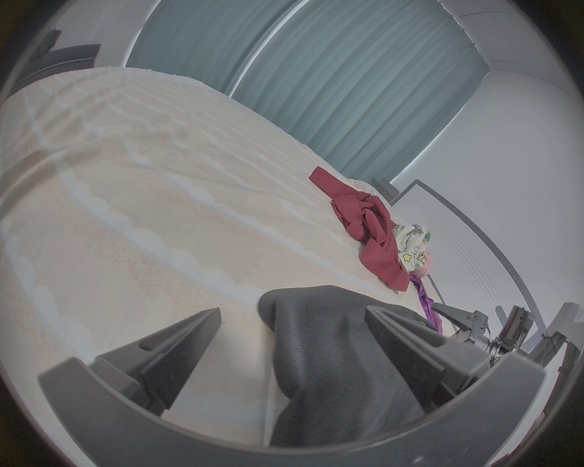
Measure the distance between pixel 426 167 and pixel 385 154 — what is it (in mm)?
421

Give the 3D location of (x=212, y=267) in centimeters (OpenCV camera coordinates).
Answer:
(-5.8, 2.5, 10.7)

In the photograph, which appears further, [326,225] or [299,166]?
[299,166]

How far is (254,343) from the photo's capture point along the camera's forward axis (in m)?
0.090

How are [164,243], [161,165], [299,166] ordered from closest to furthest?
[164,243] → [161,165] → [299,166]

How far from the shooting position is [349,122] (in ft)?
3.902

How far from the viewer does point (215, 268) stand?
108 millimetres

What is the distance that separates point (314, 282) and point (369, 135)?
5.312 ft

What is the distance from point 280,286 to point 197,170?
0.528ft

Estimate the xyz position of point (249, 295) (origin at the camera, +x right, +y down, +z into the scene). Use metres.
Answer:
(-0.032, 0.046, 0.111)

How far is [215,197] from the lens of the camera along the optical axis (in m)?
0.154

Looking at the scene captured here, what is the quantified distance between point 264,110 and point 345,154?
2.782 ft

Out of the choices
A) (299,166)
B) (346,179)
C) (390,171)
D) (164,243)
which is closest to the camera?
(164,243)

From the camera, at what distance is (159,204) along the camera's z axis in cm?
10.7

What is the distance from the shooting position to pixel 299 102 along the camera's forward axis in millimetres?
1110

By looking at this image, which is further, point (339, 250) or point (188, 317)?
point (339, 250)

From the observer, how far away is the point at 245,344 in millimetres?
86

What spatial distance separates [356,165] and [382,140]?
0.355 metres

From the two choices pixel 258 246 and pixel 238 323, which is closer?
pixel 238 323

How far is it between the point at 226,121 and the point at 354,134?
4.307ft

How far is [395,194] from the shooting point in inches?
52.66

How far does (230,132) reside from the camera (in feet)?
1.042

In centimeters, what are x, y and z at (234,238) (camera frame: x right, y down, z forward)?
(-5.1, 0.5, 13.7)
